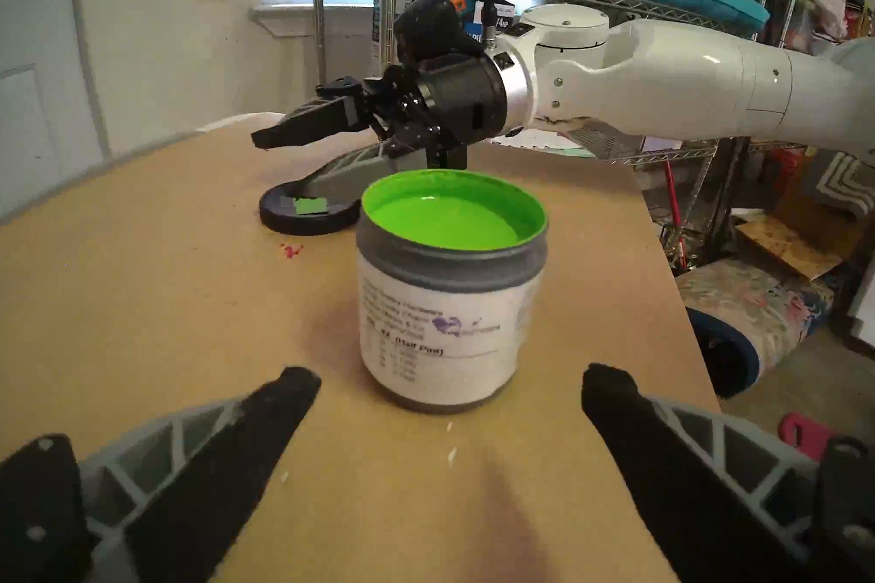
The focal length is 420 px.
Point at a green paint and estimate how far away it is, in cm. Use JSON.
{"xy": [454, 210], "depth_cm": 16.7}
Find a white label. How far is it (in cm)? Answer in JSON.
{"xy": [435, 347], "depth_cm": 14.6}
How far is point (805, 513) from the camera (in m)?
0.054
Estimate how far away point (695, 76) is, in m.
0.304
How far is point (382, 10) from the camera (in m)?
0.628
